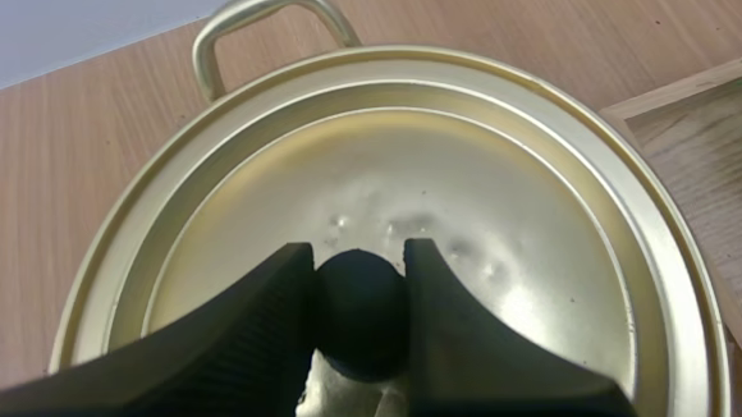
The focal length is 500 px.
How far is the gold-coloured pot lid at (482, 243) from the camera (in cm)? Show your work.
Real span ≈ 16.3 cm
Edges: (129, 190), (707, 278)
Span in the image = √((707 − 129)² + (278 − 190)²) = 585 px
Distance from the camera = focal length × real span / span in the image = 500 × 16.3 / 585 = 13.9 cm
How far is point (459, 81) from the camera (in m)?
0.153
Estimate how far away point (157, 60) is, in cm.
27.0
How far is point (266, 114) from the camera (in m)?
0.155
